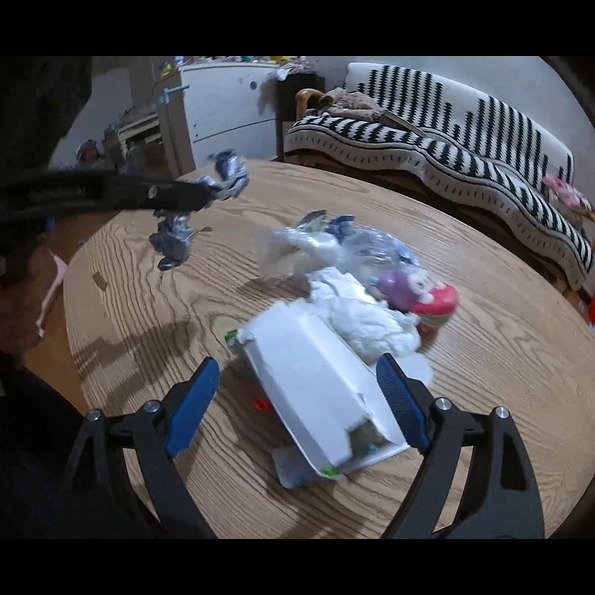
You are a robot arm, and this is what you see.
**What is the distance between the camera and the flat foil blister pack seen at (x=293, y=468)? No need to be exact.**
12 centimetres.

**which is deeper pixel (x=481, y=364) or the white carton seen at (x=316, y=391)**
Pixel (x=481, y=364).

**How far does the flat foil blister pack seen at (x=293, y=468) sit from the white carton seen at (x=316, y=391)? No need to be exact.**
7 centimetres.

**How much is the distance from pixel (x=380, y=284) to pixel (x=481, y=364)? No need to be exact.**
13 centimetres.

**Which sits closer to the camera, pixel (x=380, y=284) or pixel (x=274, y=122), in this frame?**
Pixel (x=380, y=284).

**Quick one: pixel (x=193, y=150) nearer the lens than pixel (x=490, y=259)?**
Nope.

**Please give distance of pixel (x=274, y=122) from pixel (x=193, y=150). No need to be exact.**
72 centimetres.

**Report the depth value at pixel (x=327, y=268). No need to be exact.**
20 centimetres.

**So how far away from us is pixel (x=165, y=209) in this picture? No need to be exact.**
11 centimetres.

